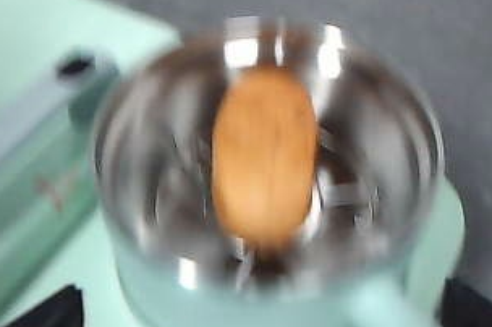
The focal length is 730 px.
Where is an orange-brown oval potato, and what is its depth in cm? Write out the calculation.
Position in the image: (266, 130)
Endpoints: (212, 157), (314, 157)
Span in pixels = 314 - 212 = 102 px
Real span ≈ 4.6 cm
Distance from the camera = focal length * real span / span in pixels = 730 * 4.6 / 102 = 32.9 cm
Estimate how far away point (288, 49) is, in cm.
36.9
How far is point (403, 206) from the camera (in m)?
0.32
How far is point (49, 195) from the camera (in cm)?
36.9
